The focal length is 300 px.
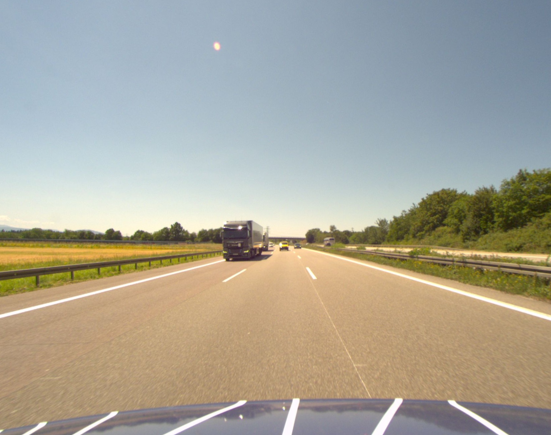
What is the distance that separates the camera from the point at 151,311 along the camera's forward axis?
7.76 metres

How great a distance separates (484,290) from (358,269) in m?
8.24

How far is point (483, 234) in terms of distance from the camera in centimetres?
4520

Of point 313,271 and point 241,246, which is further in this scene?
point 241,246

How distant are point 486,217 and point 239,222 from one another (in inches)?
1566

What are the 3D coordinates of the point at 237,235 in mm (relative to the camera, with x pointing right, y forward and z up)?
(-3634, 30605, -1916)

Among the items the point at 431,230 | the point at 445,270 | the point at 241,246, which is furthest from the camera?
the point at 431,230

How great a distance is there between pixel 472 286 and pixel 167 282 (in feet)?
40.9

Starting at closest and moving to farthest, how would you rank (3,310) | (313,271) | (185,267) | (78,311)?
1. (78,311)
2. (3,310)
3. (313,271)
4. (185,267)

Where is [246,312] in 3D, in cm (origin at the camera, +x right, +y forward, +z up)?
(-67, 725, -233)

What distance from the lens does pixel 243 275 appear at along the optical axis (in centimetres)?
1592

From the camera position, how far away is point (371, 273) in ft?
48.4

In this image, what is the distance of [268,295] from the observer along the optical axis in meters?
9.51

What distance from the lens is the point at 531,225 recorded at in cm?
3831

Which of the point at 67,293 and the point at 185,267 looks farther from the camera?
the point at 185,267

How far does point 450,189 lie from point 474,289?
65619 millimetres

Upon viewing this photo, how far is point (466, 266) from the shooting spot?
12077mm

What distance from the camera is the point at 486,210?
4558 centimetres

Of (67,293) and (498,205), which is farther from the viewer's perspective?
(498,205)

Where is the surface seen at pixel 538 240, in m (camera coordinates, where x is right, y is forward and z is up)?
(30.69, 32.99, -2.63)

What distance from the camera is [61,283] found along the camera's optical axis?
14.9 metres

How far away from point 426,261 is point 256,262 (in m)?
14.0

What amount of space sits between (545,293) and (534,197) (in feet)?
139
